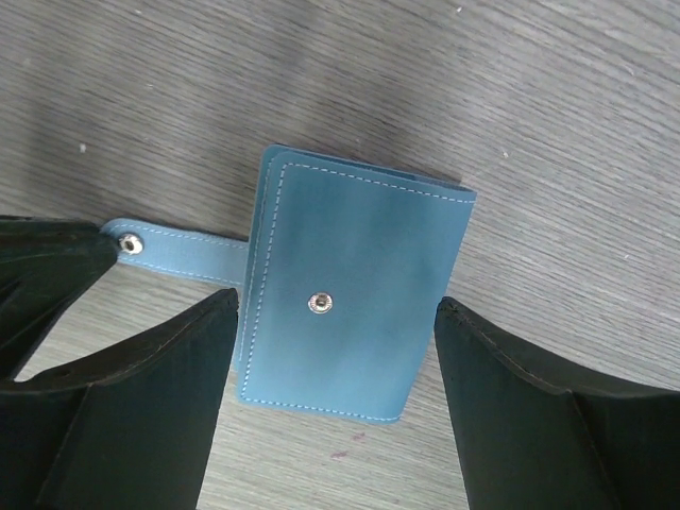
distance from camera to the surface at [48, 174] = 6 in
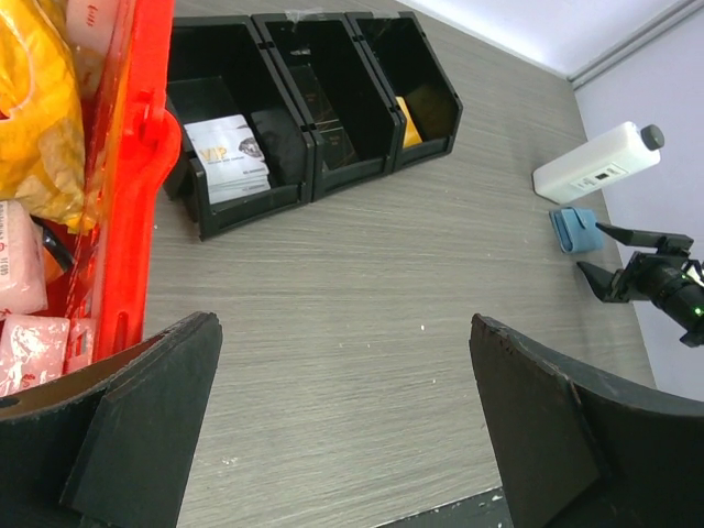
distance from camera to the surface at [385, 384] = 18 in
